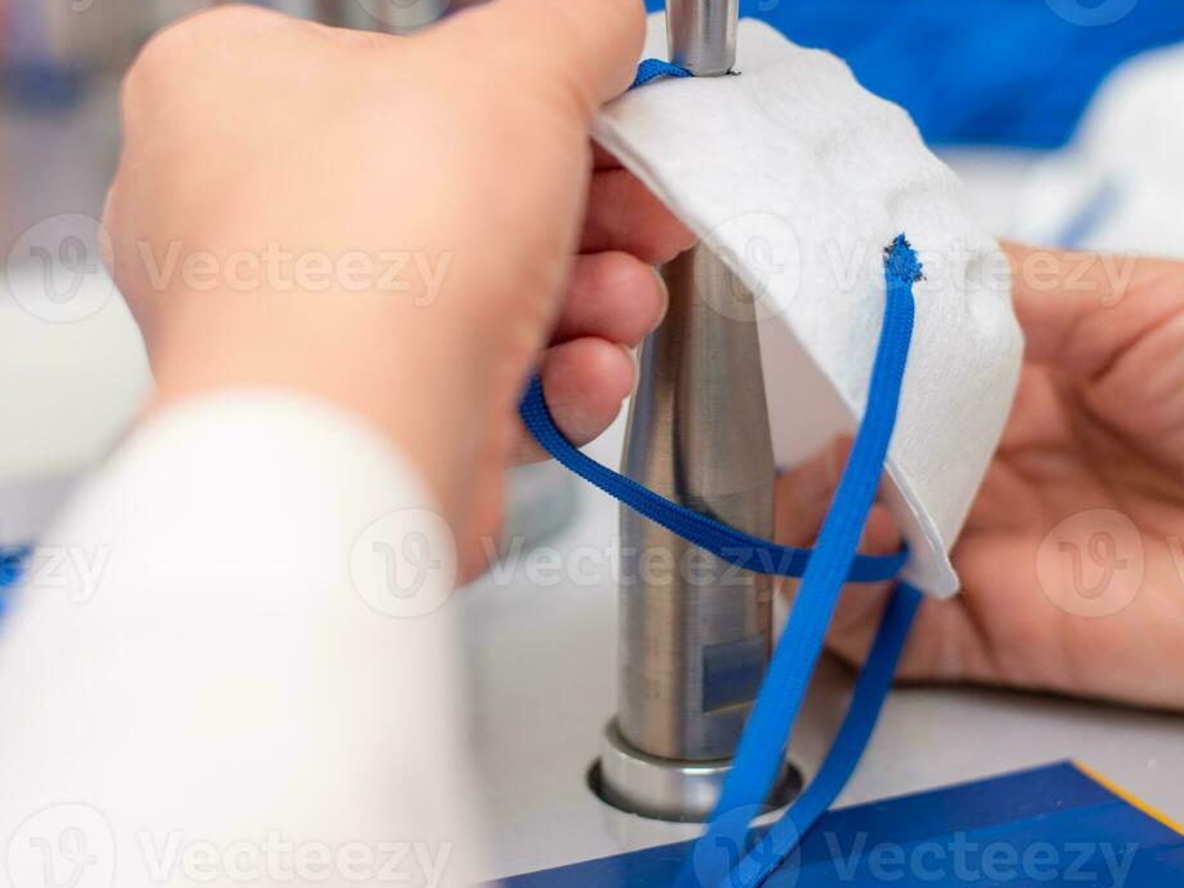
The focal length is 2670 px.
At what distance from the camera does the white face mask near <824, 262> appear?
[1] 28.8 centimetres
[2] 44.6 centimetres
Answer:
2
Need depth of the blue elastic ear loop near <682, 515> from the camera.
[1] 26.7 centimetres
[2] 47.3 centimetres
[3] 8.5 centimetres
[4] 15.0 centimetres
Answer:
2
depth check: point <675, 340> beyond point <567, 593>?
[1] Yes
[2] No
Answer:
2
